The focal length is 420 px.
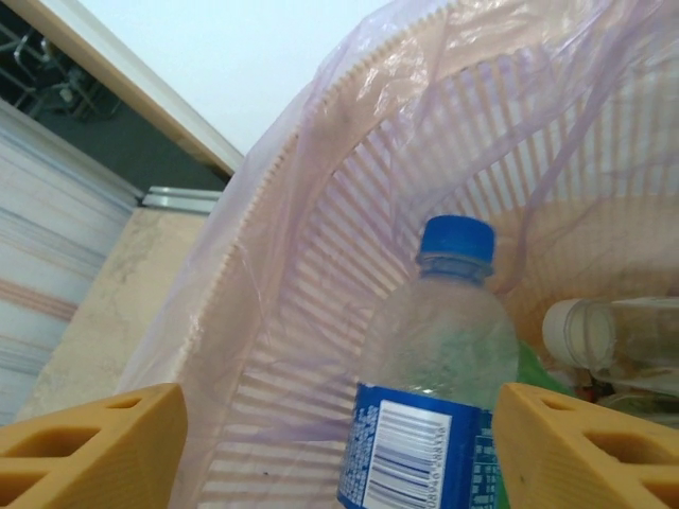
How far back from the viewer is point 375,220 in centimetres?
15.0

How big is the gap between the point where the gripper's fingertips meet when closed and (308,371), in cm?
4.9

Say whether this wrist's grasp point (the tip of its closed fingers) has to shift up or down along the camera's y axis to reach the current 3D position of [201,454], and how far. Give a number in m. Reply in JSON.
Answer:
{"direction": "down", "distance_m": 0.021}

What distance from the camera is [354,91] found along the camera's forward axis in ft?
0.412

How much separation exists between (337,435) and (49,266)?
78.9cm

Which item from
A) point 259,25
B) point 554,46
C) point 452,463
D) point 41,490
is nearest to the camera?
point 41,490

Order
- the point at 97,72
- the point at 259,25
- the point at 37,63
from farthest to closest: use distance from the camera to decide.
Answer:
the point at 37,63 → the point at 97,72 → the point at 259,25

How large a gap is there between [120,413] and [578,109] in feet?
0.489

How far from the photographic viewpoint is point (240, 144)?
636mm

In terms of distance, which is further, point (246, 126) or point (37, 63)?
point (37, 63)

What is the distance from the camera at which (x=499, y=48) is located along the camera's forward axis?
114 mm

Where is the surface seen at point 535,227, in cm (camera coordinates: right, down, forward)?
(9.3, -1.2, 19.6)

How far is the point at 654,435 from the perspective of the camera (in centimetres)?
6.8

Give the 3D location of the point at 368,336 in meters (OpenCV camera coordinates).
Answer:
(0.012, 0.033, 0.164)

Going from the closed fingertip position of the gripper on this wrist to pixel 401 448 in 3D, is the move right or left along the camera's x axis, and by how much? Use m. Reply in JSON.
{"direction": "right", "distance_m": 0.020}

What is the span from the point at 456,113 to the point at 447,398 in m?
0.092

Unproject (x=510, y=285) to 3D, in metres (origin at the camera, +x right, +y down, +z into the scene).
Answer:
(0.097, 0.019, 0.233)

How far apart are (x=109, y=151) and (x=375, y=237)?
3.261 metres

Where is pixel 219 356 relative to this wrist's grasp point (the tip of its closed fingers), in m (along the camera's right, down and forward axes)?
(-0.033, -0.005, 0.020)

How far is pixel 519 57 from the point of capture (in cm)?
11.4

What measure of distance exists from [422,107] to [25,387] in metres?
0.898

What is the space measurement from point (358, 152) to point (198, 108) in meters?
0.519

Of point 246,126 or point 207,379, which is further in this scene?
point 246,126

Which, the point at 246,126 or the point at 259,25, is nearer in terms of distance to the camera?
the point at 259,25

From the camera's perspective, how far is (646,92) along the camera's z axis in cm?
12.4

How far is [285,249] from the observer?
0.128 metres

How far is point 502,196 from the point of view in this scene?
0.174 metres
